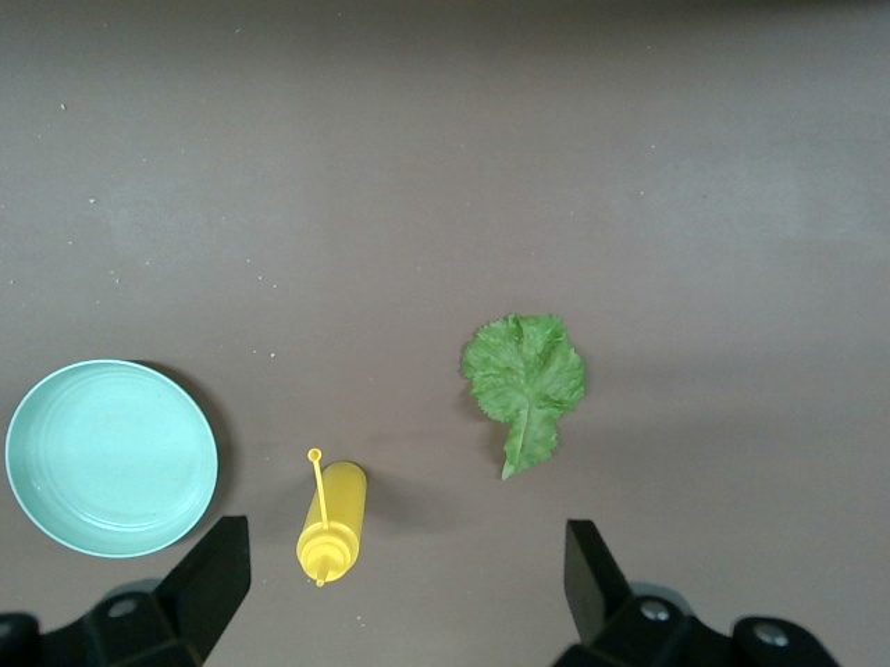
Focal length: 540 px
Horizontal move in the image needed to bring the green lettuce leaf located at 523,367 to the mint green plate located at 109,445: left.
If the yellow squeeze bottle located at 328,541 were picked up and set down at the mint green plate located at 109,445, it would have traveled across the image to the left.
The way the yellow squeeze bottle located at 328,541 must go, vertically in the frame, to land at the green lettuce leaf located at 523,367 is up.
